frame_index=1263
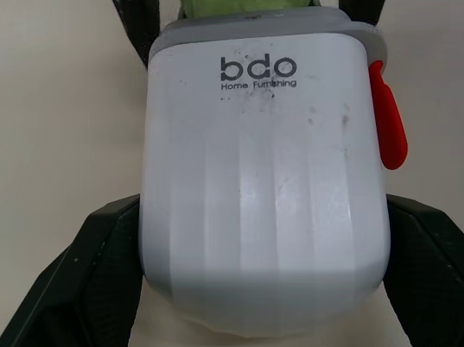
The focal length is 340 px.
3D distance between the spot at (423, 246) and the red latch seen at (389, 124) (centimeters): 4.2
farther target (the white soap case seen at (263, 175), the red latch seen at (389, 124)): red latch
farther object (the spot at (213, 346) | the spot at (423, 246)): spot at (213, 346)
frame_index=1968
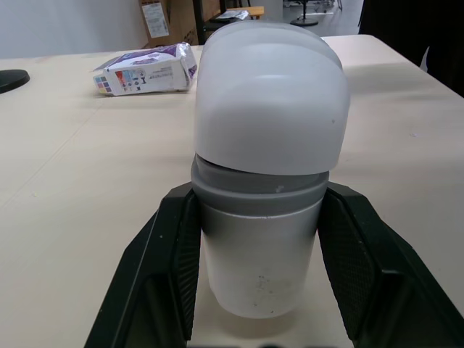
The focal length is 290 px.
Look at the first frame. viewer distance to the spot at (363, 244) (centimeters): 7.0
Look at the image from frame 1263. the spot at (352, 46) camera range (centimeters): 8.7
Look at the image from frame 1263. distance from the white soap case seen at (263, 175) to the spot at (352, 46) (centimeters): 4.3
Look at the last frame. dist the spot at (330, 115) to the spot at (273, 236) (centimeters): 3.5
